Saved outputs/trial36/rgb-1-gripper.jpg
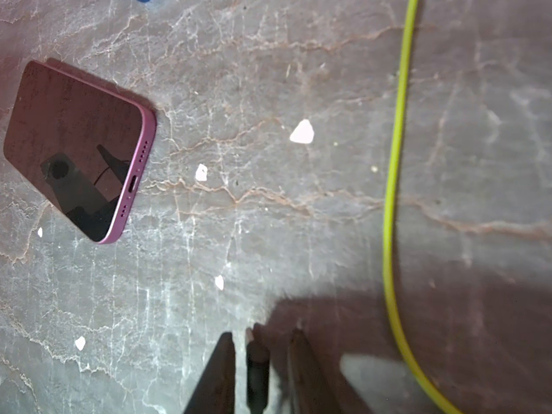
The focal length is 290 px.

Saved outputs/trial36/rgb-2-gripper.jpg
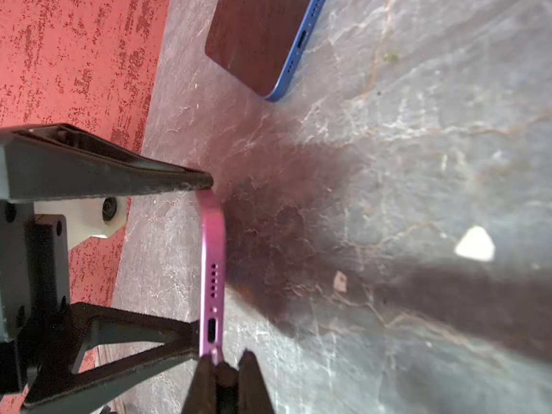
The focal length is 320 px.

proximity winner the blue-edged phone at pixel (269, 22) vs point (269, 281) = point (269, 281)
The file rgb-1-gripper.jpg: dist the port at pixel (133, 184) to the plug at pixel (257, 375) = 10 centimetres
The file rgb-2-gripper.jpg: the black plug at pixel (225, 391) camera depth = 8 centimetres
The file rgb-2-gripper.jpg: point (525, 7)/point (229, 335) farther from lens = point (229, 335)
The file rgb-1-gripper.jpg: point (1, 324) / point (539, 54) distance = 32 centimetres
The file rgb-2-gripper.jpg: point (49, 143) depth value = 10 centimetres
